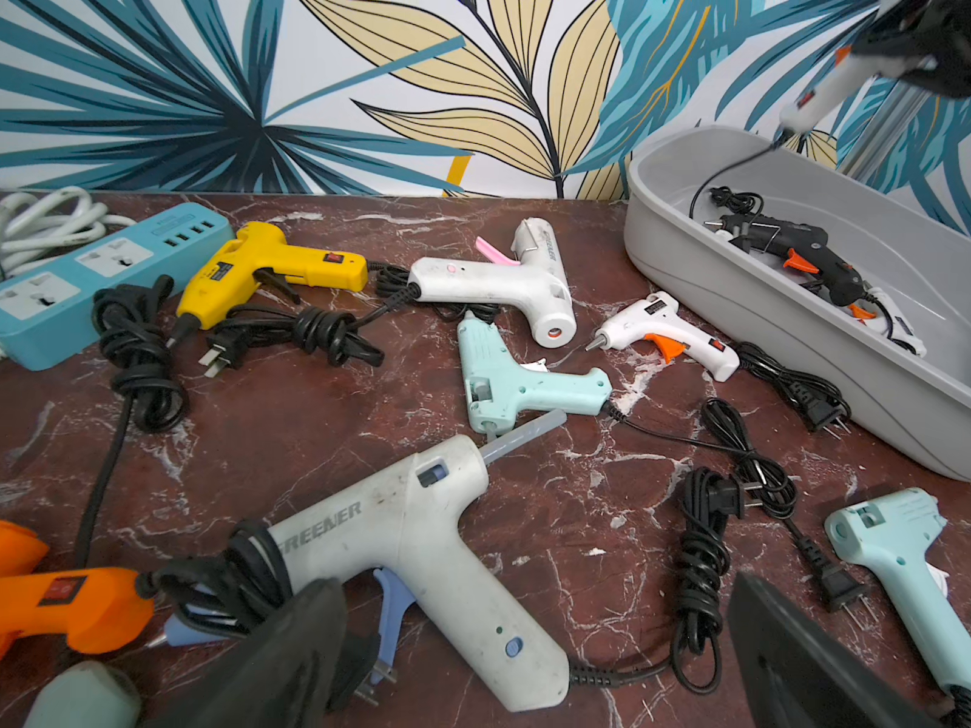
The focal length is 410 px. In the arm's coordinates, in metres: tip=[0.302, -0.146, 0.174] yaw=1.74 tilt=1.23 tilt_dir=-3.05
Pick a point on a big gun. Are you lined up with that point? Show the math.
Big gun: pixel (408, 535)
Spot straight below the gripper: (464, 691)
Gap right in the picture ≈ -0.041 m
Gap up in the picture ≈ 0.058 m
Picture right, in the arm's axes = (cos(yaw), sin(yaw)) = (cos(1.74), sin(1.74)) = (-0.168, 0.986)
Picture up, in the arm's axes = (-sin(yaw), cos(yaw)) = (-0.986, -0.168)
Move = gap right × picture right + gap up × picture up = -0.041 × (-0.168, 0.986) + 0.058 × (-0.986, -0.168) = (-0.050, -0.050) m
Target = tip + move = (0.302, -0.146) + (-0.050, -0.050) = (0.252, -0.196) m
Length of the move = √((-0.050)² + (-0.050)²) = 0.071 m
Lined up (within 0.02 m)? 0.071 ≥ 0.02, so no
